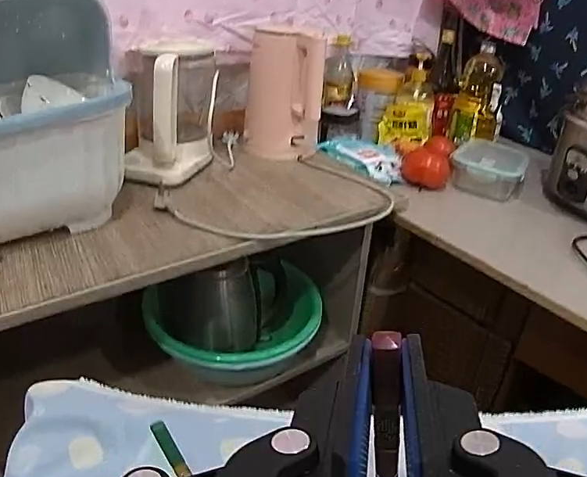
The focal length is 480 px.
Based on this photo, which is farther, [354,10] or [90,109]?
[354,10]

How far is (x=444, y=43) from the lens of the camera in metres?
1.066

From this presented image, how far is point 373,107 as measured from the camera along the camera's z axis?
1022 millimetres

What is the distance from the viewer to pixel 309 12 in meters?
0.972

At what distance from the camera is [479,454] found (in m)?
0.066

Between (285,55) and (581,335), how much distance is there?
0.688 m

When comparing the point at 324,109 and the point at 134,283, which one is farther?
the point at 324,109

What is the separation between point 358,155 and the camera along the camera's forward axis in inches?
36.54

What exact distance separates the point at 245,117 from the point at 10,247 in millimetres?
516

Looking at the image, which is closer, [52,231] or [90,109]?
[90,109]

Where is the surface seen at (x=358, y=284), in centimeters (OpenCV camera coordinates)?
(12.3, 8.8, 91.5)

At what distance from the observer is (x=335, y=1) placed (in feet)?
3.282

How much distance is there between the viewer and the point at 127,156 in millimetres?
814

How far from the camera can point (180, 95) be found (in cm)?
74.4

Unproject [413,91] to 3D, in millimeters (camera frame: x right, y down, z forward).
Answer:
(254, -320, 983)

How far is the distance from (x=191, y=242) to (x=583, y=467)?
533mm

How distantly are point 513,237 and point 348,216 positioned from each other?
29.0 centimetres
